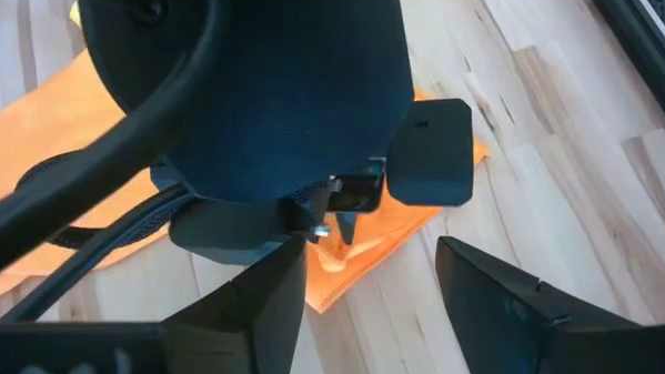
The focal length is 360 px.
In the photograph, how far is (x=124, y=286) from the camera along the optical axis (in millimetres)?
330

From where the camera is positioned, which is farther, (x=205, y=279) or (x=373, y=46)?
(x=205, y=279)

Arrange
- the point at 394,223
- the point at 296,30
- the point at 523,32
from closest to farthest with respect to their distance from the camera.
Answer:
the point at 296,30
the point at 394,223
the point at 523,32

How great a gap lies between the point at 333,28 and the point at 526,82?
329 millimetres

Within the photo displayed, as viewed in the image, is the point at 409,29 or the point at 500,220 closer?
the point at 500,220

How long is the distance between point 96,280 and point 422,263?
0.299 metres

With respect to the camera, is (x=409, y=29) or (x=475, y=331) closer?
(x=475, y=331)

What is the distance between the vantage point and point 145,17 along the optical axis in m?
0.065

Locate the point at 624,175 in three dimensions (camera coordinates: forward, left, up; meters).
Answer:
(0.307, -0.254, 0.010)

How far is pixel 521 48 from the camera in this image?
0.348 meters

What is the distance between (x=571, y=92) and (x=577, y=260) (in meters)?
0.155

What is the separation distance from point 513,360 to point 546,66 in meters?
0.356

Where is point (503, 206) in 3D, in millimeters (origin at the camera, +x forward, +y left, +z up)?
(312, -150, -18)

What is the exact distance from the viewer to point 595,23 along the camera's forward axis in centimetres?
34.6

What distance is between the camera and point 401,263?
0.310 meters

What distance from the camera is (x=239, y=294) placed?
0.068m

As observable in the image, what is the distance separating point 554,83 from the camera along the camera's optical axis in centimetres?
33.5

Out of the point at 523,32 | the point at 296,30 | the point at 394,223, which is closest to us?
the point at 296,30

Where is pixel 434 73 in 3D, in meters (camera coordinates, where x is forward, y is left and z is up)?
(0.352, -0.100, 0.111)

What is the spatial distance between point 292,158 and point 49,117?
41.2cm

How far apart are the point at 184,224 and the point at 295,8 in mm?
104

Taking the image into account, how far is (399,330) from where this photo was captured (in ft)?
0.974

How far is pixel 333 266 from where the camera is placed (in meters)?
0.300
